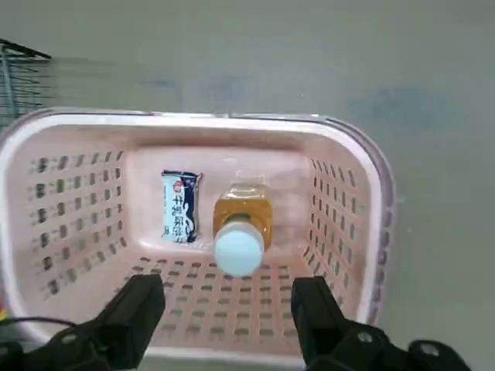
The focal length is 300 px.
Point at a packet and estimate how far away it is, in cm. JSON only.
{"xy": [182, 206], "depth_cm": 36.8}
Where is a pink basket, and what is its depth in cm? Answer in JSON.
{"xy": [46, 225], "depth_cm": 26.0}
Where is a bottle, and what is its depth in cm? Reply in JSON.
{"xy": [240, 225], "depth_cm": 24.0}
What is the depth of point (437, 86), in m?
0.356
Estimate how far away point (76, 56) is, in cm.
36.7
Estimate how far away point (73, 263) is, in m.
0.295
